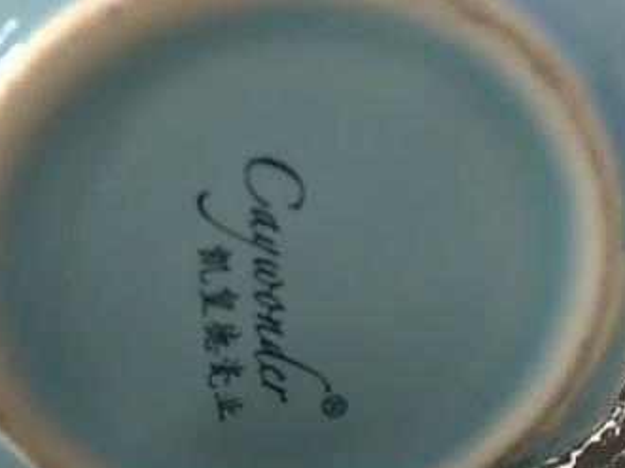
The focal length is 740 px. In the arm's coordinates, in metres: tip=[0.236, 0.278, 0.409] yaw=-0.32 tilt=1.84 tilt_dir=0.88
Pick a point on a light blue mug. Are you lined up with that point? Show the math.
Light blue mug: pixel (266, 129)
Where the gripper would land if lowered straight down: right of the picture
Gap right in the picture ≈ 0.053 m (measured in the arm's xy plane; from this camera angle, the point appears left of the landing spot)
Gap up in the picture ≈ -0.065 m
Picture right, in the arm's axes = (cos(yaw), sin(yaw)) = (cos(-0.32), sin(-0.32)) = (0.949, -0.315)
Picture up, in the arm's axes = (-sin(yaw), cos(yaw)) = (0.315, 0.949)
Move = gap right × picture right + gap up × picture up = 0.053 × (0.949, -0.315) + (-0.065) × (0.315, 0.949) = (0.030, -0.078) m
New position = tip + move = (0.236, 0.278) + (0.030, -0.078) = (0.266, 0.200) m
Distance to move = √(0.030² + (-0.078)²) = 0.084 m
Lined up (within 0.02 m)? 0.084 ≥ 0.02, so no
